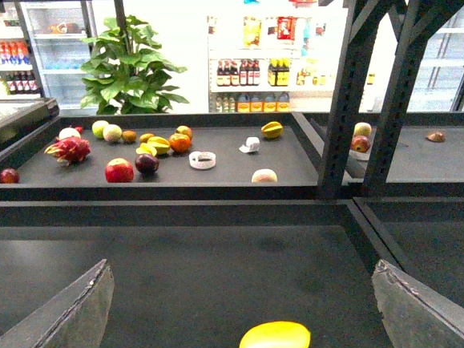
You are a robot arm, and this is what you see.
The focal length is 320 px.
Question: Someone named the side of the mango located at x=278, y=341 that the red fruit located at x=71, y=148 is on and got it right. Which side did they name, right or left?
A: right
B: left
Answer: B

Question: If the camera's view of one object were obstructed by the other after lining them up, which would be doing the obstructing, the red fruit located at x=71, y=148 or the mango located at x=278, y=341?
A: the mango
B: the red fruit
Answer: A

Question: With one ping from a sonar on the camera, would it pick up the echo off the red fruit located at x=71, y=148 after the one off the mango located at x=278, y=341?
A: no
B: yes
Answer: B

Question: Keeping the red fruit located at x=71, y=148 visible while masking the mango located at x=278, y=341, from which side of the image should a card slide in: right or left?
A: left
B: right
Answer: B

